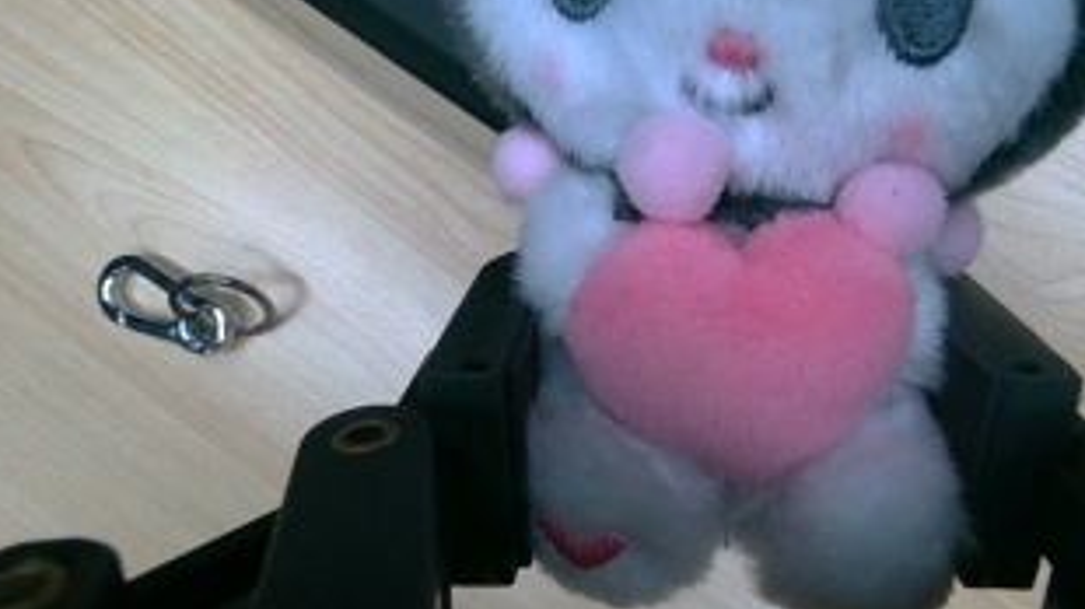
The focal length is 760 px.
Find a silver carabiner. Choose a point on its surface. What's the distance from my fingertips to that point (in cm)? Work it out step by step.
Where the fingertips would meet: pixel (713, 324), depth ≈ 11.2 cm
Silver carabiner: pixel (204, 327), depth ≈ 23.9 cm
Ahead = object depth - fingertip depth = 23.9 - 11.2 = 12.7 cm
Right of the fingertips ≈ -15.0 cm
Down from the fingertips ≈ 0.9 cm
Straight-line distance = √(ahead² + right² + down²) = √(12.7² + (-15.0)² + 0.9²) = 19.7 cm
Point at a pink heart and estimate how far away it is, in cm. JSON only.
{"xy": [740, 341], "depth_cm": 6.9}
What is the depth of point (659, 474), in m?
0.073
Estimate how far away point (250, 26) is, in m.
0.241
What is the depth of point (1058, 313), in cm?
23.0
